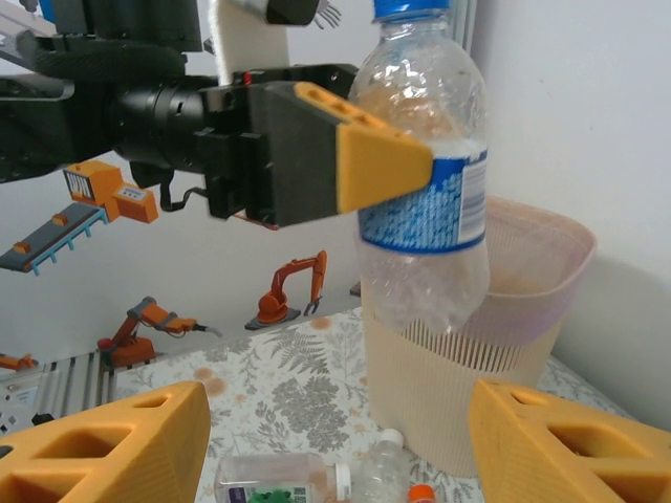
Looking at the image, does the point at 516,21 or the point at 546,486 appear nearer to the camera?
the point at 546,486

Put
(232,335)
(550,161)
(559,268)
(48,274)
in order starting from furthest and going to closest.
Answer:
(232,335) > (550,161) > (48,274) > (559,268)

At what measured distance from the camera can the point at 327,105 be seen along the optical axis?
0.160 m

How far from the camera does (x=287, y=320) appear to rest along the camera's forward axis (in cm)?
91.3

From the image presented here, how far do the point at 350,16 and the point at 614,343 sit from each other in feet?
2.280

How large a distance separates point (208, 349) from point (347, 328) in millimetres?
265

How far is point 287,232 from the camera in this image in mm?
816

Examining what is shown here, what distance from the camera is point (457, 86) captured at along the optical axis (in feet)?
0.537

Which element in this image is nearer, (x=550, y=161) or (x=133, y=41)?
(x=133, y=41)

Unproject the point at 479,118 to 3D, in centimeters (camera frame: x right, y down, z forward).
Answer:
(5.8, -5.4, 16.8)

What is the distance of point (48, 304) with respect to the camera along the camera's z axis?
68.6 cm

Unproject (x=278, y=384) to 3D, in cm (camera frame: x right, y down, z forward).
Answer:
(-9.6, 22.1, 68.3)

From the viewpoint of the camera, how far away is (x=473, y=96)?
166 mm

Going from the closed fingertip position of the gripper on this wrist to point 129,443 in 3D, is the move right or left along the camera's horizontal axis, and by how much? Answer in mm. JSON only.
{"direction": "left", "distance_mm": 33}

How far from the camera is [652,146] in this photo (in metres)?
0.564

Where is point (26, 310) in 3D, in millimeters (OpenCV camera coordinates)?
(-512, 99, 676)

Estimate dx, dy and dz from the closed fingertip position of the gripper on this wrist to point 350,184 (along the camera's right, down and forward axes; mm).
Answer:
(5, -59, 64)

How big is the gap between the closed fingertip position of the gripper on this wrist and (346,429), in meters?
0.559

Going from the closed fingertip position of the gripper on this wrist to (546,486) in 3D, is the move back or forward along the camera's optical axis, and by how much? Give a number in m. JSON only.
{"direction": "back", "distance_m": 0.031}

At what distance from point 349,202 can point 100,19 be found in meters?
0.170

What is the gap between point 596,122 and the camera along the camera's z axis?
631 mm

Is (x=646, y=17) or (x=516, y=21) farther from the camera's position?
(x=516, y=21)

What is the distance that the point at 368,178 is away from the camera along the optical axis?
158 millimetres

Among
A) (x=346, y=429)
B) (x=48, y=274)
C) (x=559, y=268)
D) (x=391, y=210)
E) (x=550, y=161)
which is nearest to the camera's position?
(x=391, y=210)

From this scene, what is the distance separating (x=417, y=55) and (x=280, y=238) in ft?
2.192

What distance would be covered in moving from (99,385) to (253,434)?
294mm

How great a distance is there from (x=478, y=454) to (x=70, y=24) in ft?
0.881
